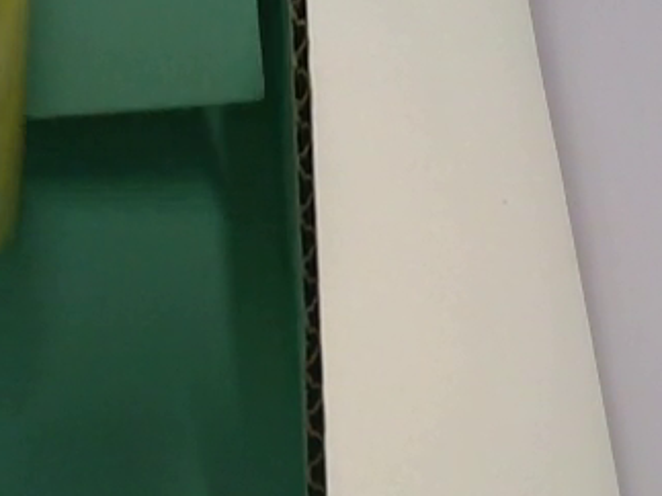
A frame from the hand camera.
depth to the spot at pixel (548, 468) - 423 mm
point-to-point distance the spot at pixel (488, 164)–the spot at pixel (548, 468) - 165 mm
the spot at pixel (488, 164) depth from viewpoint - 403 mm
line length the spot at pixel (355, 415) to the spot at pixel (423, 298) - 71 mm
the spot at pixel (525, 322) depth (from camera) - 419 mm
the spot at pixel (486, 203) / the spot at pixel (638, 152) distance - 144 mm
